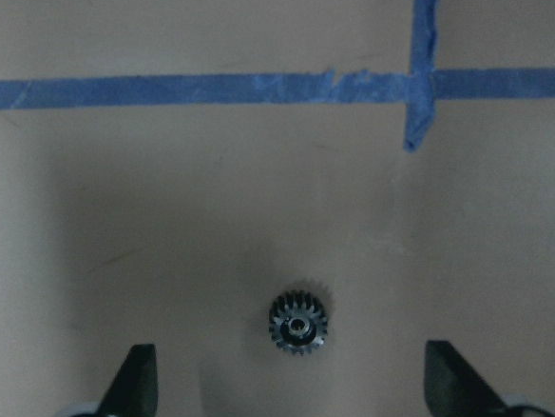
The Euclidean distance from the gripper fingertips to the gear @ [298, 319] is 0.012 m.
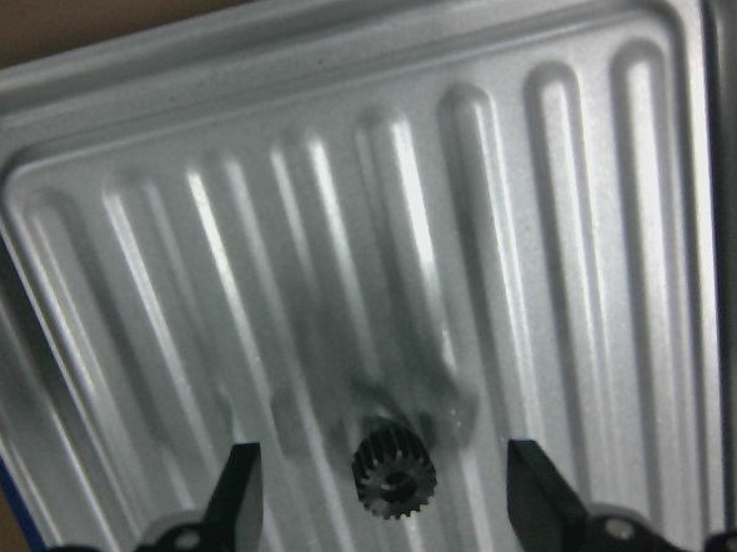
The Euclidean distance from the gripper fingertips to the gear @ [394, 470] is 0.008 m.
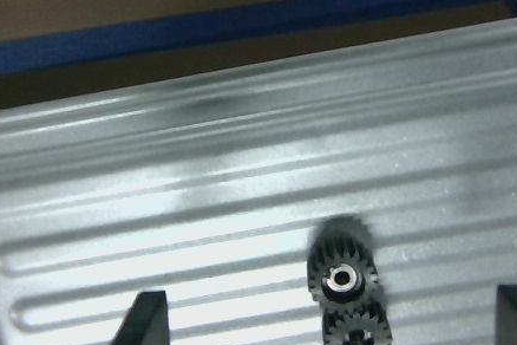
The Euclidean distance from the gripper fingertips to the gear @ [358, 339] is 0.025 m.
